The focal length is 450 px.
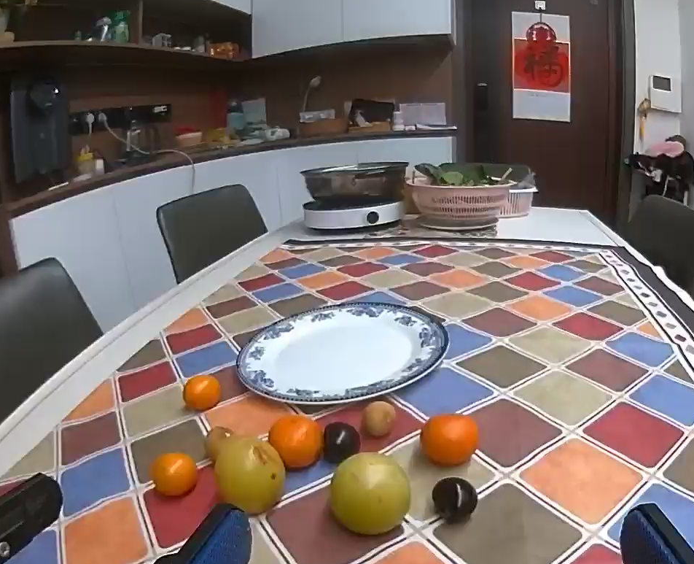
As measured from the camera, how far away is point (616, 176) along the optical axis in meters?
2.148

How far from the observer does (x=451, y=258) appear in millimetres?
776

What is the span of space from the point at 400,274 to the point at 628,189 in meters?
2.044

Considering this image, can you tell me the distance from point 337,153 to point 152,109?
3.094 feet

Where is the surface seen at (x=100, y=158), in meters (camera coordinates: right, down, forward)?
(-1.000, -0.533, 1.579)

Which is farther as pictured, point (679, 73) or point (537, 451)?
point (679, 73)

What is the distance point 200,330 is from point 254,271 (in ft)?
0.845

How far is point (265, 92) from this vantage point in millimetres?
2470

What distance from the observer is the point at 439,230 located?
3.284 ft

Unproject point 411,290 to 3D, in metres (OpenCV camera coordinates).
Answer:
(0.091, 0.011, 0.632)

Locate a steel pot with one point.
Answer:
(355, 192)

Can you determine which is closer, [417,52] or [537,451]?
[537,451]

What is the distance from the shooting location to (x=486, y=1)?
7.147 ft

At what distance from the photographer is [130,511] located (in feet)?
0.897

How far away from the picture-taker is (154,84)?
1873 millimetres

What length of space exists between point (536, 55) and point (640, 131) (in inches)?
28.37

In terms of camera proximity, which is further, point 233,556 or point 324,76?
point 324,76

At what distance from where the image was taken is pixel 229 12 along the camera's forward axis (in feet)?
6.414
